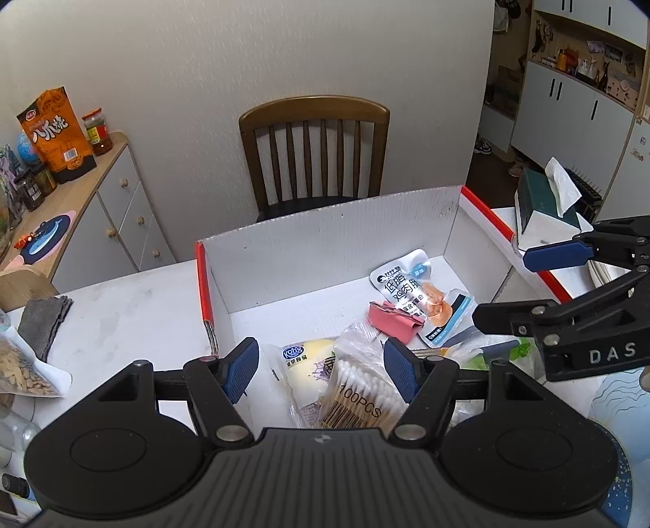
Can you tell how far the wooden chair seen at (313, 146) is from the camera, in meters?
About 0.955 meters.
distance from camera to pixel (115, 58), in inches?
About 21.7 inches.
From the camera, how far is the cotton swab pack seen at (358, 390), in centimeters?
About 19.5 centimeters.
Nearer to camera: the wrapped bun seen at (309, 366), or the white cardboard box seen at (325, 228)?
The wrapped bun.
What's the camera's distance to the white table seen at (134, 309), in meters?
About 0.332 meters.
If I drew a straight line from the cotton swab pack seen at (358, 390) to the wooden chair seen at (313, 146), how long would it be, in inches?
About 35.7 inches.
